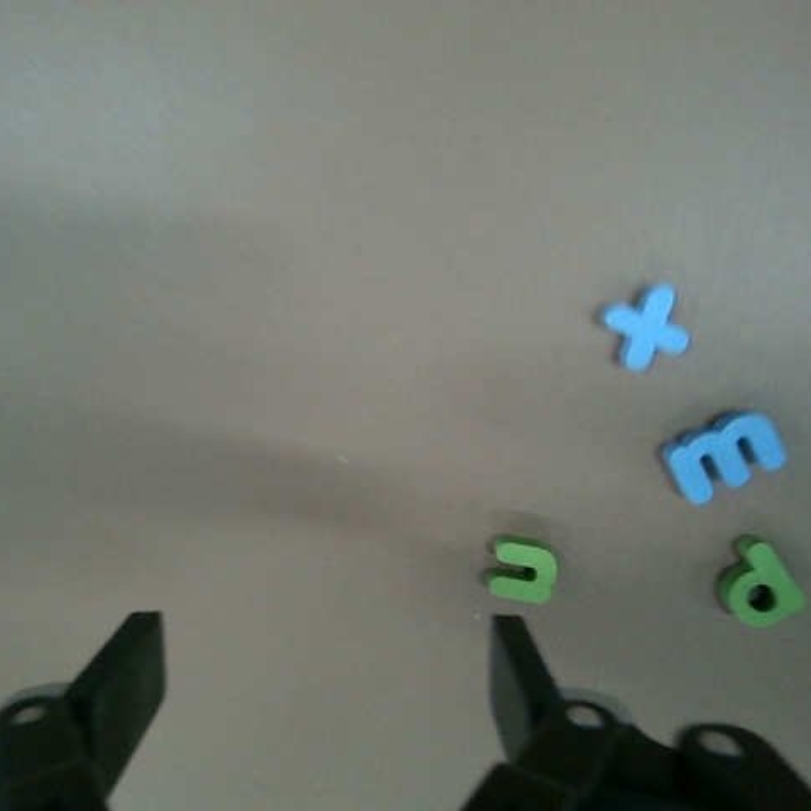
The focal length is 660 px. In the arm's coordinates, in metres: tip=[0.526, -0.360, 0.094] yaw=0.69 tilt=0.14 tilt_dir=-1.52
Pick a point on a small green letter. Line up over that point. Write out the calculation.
Small green letter: pixel (757, 587)
Where the gripper would land: (361, 519)
Gap right in the image ≈ 0.153 m
Gap up in the image ≈ -0.025 m
Image right, in the arm's axes = (cos(yaw), sin(yaw)) = (cos(0.69), sin(0.69)) = (0.771, 0.637)
Image up, in the arm's axes = (-sin(yaw), cos(yaw)) = (-0.637, 0.771)
Move = gap right × image right + gap up × image up = 0.153 × (0.771, 0.637) + (-0.025) × (-0.637, 0.771) = (0.134, 0.078) m
Goal = tip + move = (0.526, -0.360) + (0.134, 0.078) = (0.660, -0.282) m
Distance to move = √(0.134² + 0.078²) = 0.155 m
Lined up before the move (within 0.02 m)? 0.155 ≥ 0.02, so no
